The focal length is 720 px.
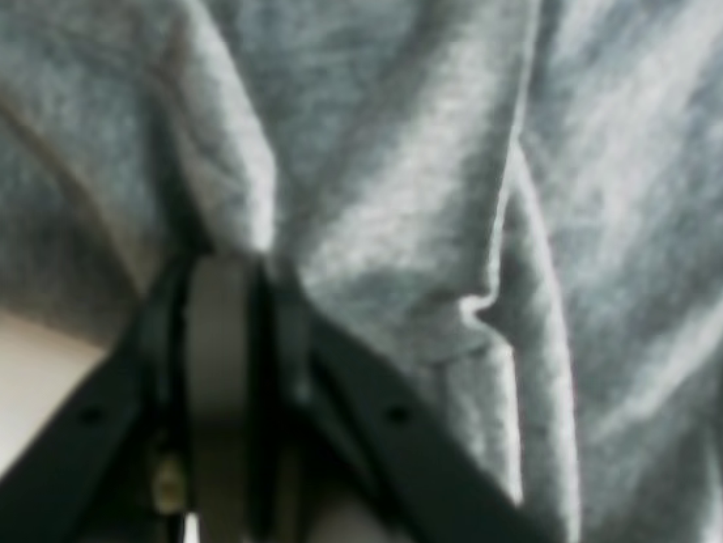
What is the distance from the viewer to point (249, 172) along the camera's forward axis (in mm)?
124

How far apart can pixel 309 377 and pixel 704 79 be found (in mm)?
100

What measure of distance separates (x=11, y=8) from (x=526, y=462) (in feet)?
0.41

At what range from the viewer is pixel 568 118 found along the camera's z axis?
0.463ft

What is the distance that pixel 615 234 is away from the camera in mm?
147

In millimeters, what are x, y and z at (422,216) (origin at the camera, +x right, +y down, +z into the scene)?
(10, -9, 134)

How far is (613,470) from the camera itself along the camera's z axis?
0.485ft

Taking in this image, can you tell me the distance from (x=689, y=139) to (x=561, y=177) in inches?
1.02

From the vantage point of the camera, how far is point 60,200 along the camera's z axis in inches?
4.82

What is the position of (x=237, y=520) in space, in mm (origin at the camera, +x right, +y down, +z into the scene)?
(-17, 34, 94)

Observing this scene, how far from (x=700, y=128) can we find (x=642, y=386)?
0.162 ft

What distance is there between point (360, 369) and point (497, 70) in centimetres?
6.7

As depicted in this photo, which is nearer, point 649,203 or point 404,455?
point 404,455

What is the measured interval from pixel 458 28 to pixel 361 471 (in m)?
0.09

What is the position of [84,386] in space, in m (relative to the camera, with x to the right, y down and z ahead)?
(-0.034, 0.014, 0.084)

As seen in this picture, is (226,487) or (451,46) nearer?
(226,487)

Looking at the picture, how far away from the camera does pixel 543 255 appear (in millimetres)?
141

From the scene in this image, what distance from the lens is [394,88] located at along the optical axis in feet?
0.44

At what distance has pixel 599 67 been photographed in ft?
0.46

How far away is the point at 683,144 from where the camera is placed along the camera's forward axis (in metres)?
0.15

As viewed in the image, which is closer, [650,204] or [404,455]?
[404,455]
